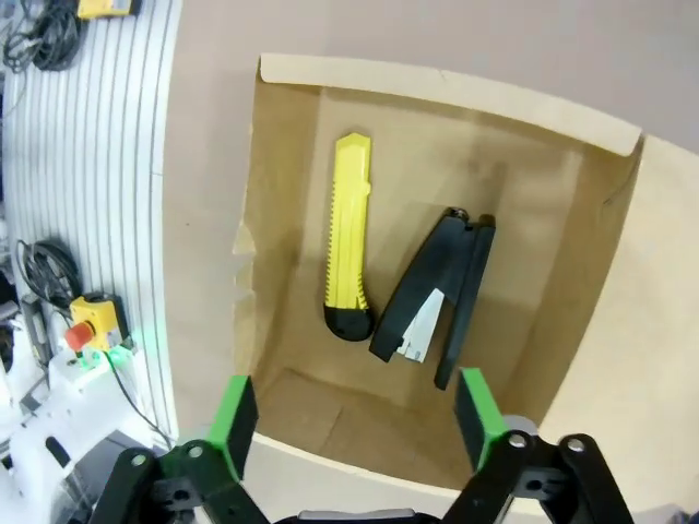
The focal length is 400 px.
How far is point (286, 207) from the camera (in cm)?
24.7
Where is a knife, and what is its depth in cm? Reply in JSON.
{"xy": [350, 234], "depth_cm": 26.2}
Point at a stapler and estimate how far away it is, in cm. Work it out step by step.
Position in the image: (437, 300)
Edges: (403, 275), (473, 305)
Apparent size = sqrt((473 - 403)**2 + (305 - 275)**2) = 76 px
Physical size ~ 4.9 cm
Distance from the camera = focal length * physical size / apparent size = 400 * 4.9 / 76 = 25.8 cm
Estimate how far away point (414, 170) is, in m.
0.25
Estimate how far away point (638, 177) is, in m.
0.14
